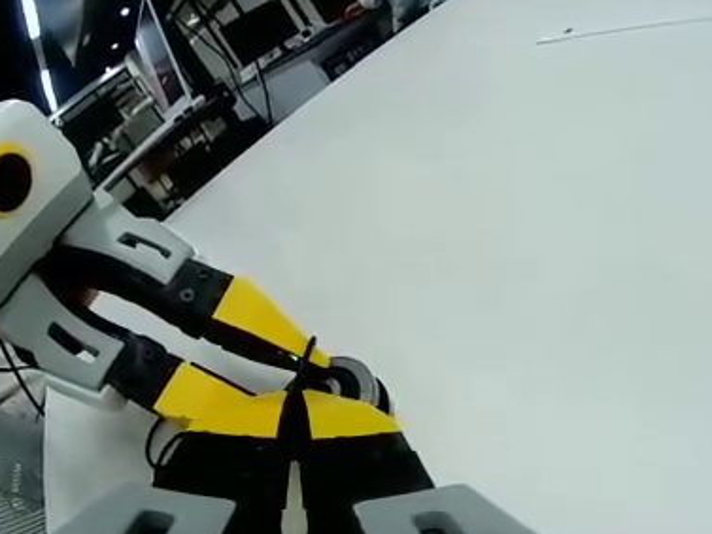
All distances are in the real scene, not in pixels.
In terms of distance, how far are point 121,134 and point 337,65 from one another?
237.8cm

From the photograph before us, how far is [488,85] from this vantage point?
1.059ft

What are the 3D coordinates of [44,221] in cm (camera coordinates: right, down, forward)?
(-12.1, -1.4, 12.1)

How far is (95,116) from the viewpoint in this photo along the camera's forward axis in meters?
2.803

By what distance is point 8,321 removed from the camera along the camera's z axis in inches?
4.41

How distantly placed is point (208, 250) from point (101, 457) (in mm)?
225

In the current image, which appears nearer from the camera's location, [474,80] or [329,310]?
[329,310]

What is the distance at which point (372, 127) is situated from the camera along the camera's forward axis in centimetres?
39.3

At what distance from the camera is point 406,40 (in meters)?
0.674

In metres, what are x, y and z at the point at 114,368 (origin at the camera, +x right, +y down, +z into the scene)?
(-0.082, 0.039, 0.118)

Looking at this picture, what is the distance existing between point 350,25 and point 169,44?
1.618 meters

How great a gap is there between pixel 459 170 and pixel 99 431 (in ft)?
0.970

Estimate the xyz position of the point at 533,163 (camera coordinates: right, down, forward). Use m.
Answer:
(0.105, -0.055, 0.210)

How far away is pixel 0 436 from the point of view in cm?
20.7

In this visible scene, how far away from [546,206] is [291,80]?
6.952 feet

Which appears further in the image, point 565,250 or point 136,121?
point 136,121

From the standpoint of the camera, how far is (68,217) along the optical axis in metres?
0.138

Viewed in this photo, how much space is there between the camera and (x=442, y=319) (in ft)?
0.546

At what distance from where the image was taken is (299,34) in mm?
2451

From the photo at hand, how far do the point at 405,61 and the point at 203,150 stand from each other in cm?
277.8

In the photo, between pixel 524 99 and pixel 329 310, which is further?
pixel 524 99

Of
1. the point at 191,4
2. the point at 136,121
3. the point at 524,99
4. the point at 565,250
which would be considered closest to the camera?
the point at 565,250

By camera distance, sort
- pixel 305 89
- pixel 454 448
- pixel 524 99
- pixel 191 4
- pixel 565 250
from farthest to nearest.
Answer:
pixel 191 4 > pixel 305 89 > pixel 524 99 > pixel 565 250 > pixel 454 448
